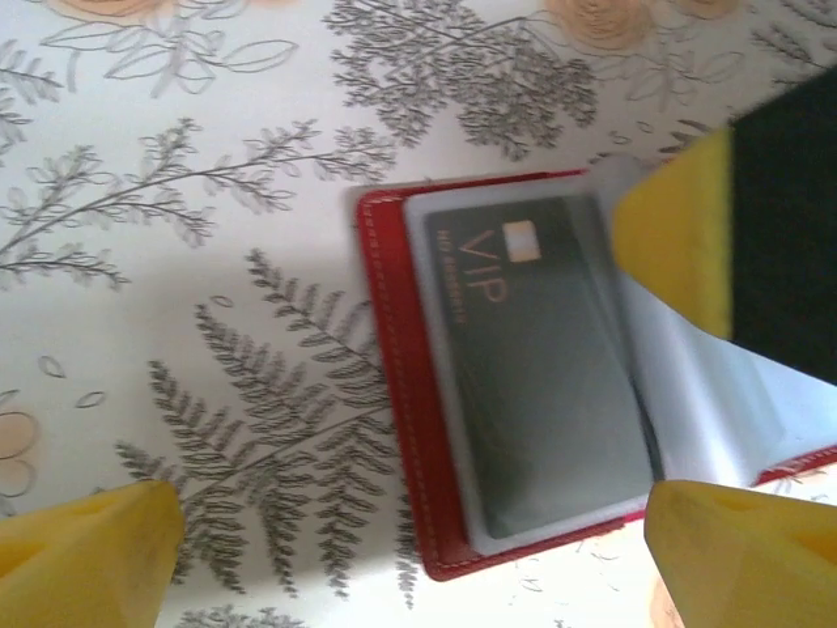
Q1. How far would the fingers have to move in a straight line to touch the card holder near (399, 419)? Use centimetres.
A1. 4.2 centimetres in a straight line.

